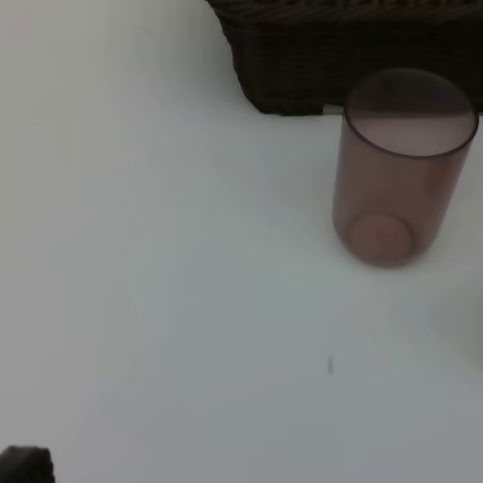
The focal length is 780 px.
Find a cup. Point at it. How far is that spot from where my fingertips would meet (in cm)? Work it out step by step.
Where the fingertips would meet: at (311, 465), depth ≈ 12.4 cm
Cup: at (410, 123), depth ≈ 40.8 cm
Forward = object depth - fingertip depth = 40.8 - 12.4 = 28.4 cm
Right of the fingertips ≈ 5.9 cm
Down from the fingertips ≈ -10.9 cm
Straight-line distance = √(forward² + right² + down²) = √(28.4² + 5.9² + (-10.9)²) = 31.0 cm
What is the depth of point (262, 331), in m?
0.429
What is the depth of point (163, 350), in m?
0.417
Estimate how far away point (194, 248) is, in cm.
46.0
